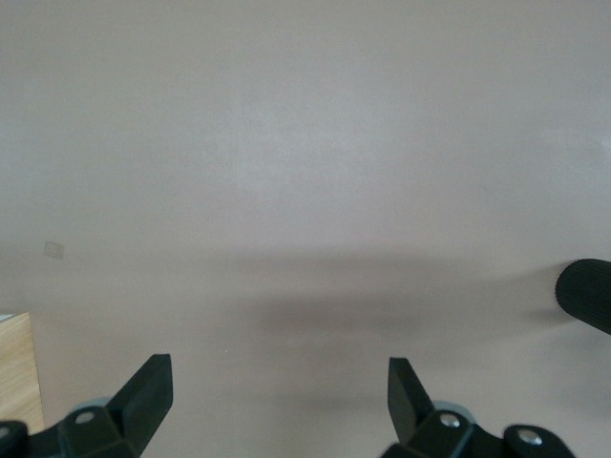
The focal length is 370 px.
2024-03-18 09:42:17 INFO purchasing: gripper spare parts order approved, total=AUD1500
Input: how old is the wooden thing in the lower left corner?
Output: can't tell from a photo
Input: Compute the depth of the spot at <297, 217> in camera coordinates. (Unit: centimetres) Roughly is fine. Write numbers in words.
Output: Fifty-five centimetres
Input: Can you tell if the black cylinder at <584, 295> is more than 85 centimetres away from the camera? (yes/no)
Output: No
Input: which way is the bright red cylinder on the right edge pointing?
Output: the cylinder on the right edge is black, not red.
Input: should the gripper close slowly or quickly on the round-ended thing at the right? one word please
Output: slowly
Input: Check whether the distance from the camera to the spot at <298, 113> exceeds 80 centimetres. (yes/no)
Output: No
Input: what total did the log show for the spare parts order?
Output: the log shows a total of AUD1500.
